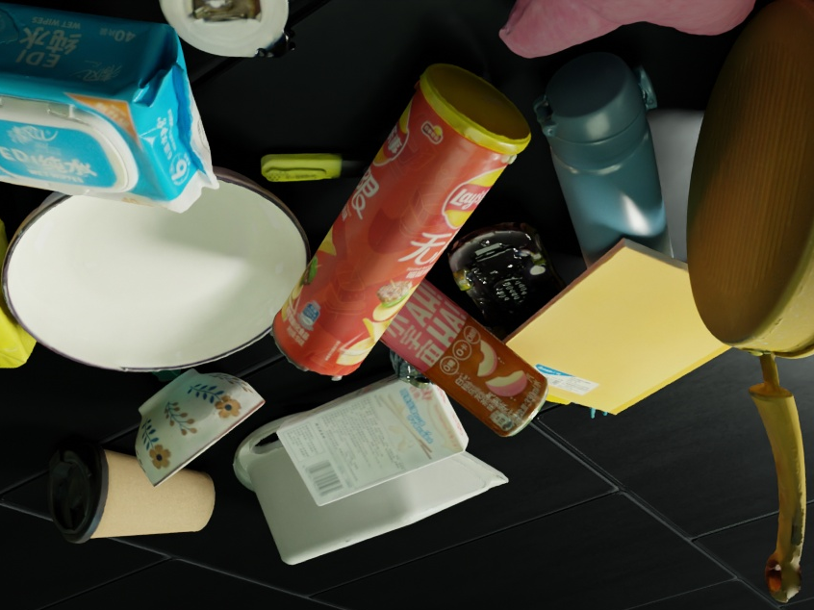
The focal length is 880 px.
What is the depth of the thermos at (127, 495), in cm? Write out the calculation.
Edges: (48, 491), (214, 491)
Actual span across the line of sight ~ 16.0 cm
Apparent span = 214 - 48 = 166 px
Distance from the camera = focal length * actual span / apparent span = 880 * 16.0 / 166 = 84.8 cm
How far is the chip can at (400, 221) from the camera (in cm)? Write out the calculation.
Edges: (492, 86), (287, 357)
Actual span across the line of sight ~ 21.6 cm
Apparent span = sqrt((492 - 287)**2 + (357 - 86)**2) = 340 px
Distance from the camera = focal length * actual span / apparent span = 880 * 21.6 / 340 = 55.9 cm
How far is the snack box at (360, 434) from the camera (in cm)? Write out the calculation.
Edges: (295, 467), (451, 405)
Actual span across the line of sight ~ 15.3 cm
Apparent span = sqrt((451 - 295)**2 + (467 - 405)**2) = 168 px
Distance from the camera = focal length * actual span / apparent span = 880 * 15.3 / 168 = 80.1 cm
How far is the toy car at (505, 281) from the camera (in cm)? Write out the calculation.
Edges: (473, 231), (534, 314)
Actual span across the line of sight ~ 7.8 cm
Apparent span = sqrt((534 - 473)**2 + (314 - 231)**2) = 103 px
Distance from the camera = focal length * actual span / apparent span = 880 * 7.8 / 103 = 66.6 cm
